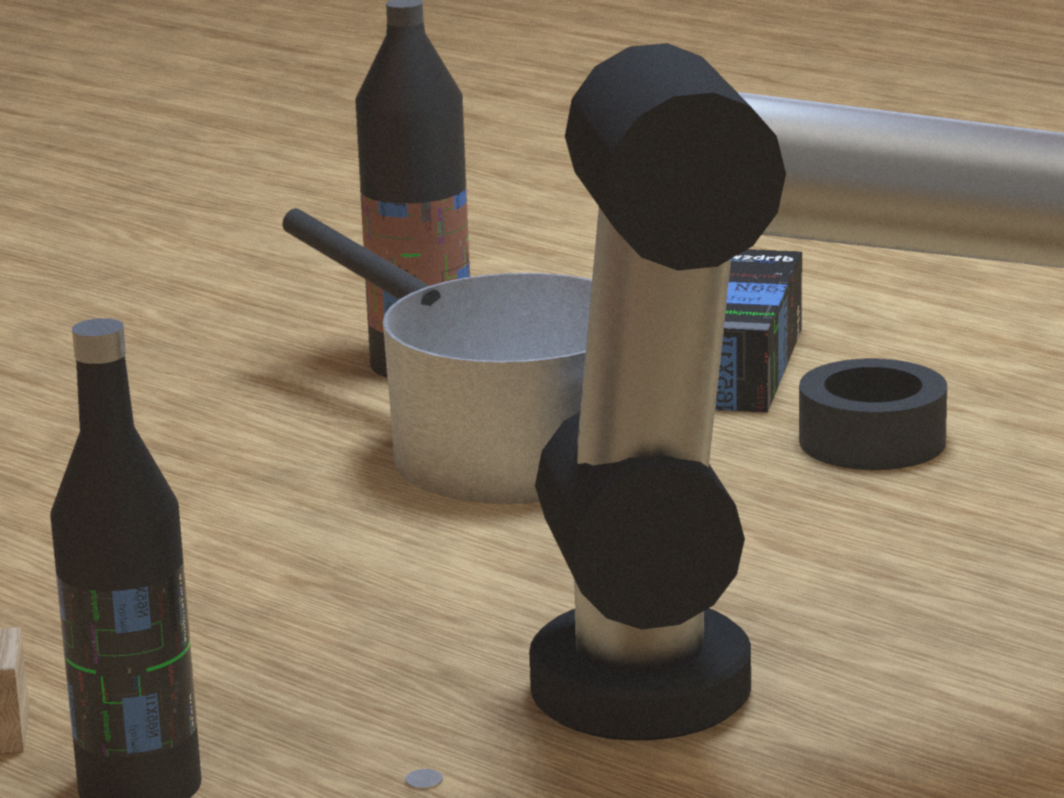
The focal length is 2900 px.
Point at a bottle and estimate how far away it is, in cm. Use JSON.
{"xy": [410, 165], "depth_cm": 235.1}
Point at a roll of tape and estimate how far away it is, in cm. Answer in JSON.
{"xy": [872, 413], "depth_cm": 219.8}
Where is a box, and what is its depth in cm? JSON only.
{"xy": [759, 327], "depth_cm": 230.7}
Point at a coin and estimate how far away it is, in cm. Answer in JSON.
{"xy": [424, 778], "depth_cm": 178.4}
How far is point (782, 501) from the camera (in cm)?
216.5
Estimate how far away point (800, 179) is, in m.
1.740
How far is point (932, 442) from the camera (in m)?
2.225
